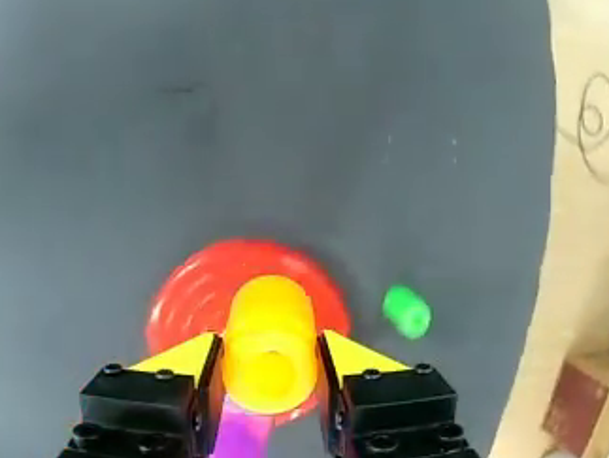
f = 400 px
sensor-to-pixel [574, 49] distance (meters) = 1.021
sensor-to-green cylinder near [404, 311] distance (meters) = 0.311
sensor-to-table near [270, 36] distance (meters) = 0.308
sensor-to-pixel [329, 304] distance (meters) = 0.323
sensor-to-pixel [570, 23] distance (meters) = 1.009
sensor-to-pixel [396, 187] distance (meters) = 0.328
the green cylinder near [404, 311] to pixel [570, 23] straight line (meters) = 1.327
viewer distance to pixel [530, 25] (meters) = 0.311
